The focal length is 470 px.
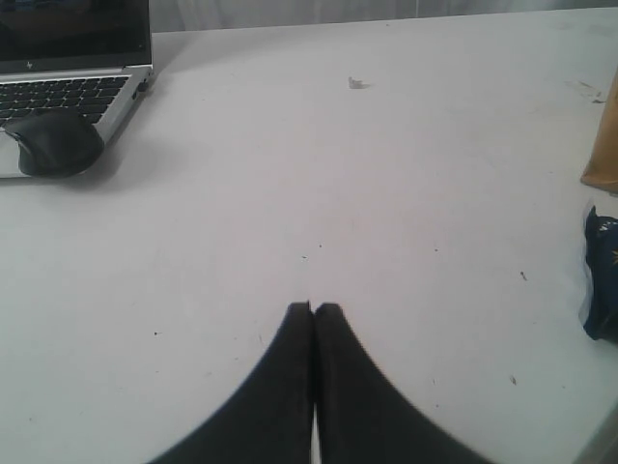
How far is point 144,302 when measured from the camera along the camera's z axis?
298mm

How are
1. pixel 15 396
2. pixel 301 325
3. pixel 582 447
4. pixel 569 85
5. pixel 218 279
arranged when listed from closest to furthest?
pixel 301 325 < pixel 582 447 < pixel 15 396 < pixel 218 279 < pixel 569 85

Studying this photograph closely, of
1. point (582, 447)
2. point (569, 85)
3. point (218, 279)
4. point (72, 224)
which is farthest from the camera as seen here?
point (569, 85)

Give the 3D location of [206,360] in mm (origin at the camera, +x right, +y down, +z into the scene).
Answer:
(-56, 83, 263)

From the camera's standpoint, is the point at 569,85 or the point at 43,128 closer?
the point at 43,128

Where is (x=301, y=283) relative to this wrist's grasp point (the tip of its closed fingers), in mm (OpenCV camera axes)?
(-5, 15, 181)

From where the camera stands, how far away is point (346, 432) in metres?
0.07

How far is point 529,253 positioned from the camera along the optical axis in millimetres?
309

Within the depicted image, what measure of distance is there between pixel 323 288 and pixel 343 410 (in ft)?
0.74

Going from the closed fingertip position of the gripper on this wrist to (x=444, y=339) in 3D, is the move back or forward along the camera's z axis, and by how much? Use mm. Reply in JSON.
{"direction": "forward", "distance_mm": 144}

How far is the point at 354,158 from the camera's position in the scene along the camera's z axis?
1.326 feet

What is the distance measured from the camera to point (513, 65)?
520mm

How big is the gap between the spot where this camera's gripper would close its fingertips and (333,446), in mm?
56

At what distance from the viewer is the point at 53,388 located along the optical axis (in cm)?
25.7

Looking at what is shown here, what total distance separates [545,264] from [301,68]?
1.171 ft

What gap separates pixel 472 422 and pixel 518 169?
0.716 feet

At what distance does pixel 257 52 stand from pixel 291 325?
543 mm

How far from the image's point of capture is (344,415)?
71 mm

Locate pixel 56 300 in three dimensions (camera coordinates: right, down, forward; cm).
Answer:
(-15.9, 5.7, 30.4)

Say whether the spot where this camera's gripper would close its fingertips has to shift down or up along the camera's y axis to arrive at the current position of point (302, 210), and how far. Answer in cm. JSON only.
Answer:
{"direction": "up", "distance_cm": 3.2}

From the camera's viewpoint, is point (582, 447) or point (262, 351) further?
point (262, 351)

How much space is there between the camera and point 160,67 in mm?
577

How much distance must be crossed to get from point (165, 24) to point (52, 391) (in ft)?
1.98

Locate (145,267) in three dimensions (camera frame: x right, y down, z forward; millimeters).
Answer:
(-109, 39, 321)

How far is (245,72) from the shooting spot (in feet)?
1.81

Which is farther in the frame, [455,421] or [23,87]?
[23,87]

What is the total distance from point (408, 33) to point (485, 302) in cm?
43.2
